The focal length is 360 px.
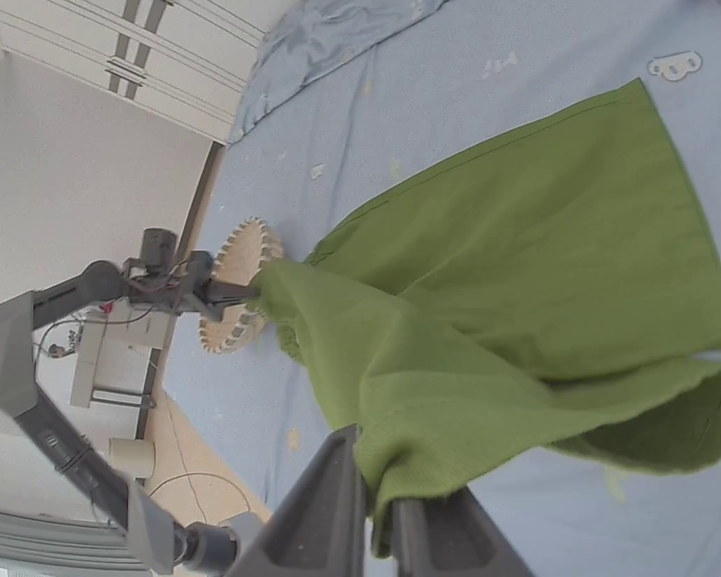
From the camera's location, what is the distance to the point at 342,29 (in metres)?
0.691

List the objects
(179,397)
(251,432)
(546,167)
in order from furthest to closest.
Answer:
(179,397), (251,432), (546,167)

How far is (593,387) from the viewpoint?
0.237m

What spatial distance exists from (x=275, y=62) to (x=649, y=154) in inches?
40.69

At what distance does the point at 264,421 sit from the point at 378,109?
1.899 feet

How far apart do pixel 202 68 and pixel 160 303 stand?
1676 millimetres

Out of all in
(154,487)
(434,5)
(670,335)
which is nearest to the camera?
(670,335)

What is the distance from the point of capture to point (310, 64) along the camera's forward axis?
31.99 inches

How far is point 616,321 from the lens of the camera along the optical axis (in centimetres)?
24.0

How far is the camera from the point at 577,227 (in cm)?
28.2

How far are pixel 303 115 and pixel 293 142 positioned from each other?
7.8 cm

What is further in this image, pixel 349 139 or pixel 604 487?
pixel 349 139

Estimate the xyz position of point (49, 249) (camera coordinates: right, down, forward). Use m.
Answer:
(-2.444, -0.233, 2.314)

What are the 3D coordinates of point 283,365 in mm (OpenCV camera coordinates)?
(-129, 131, 605)

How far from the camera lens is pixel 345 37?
69.9 centimetres

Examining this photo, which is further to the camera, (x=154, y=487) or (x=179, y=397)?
(x=154, y=487)

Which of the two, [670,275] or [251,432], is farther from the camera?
[251,432]

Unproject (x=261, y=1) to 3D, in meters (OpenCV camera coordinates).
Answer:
(-0.399, -1.105, 1.126)

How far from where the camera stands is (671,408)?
0.587ft

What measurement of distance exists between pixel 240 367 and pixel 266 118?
78.0cm

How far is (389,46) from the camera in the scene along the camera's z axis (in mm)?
607

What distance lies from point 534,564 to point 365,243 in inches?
16.11

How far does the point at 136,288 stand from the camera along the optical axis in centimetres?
48.8
